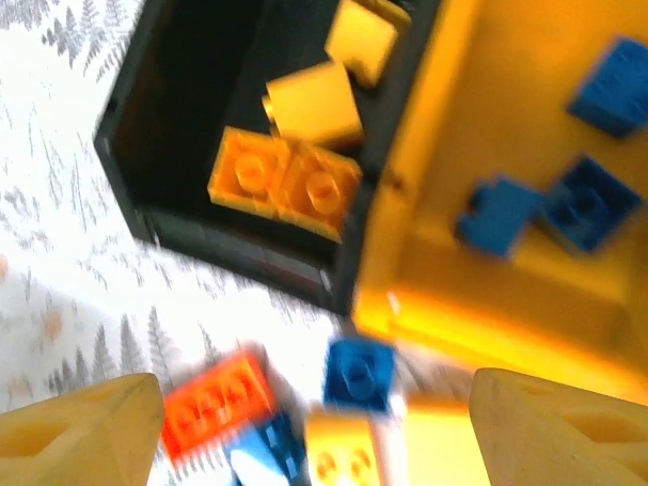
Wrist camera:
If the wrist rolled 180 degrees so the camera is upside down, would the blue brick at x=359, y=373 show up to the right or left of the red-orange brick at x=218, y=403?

left

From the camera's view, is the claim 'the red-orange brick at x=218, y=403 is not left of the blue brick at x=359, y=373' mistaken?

yes

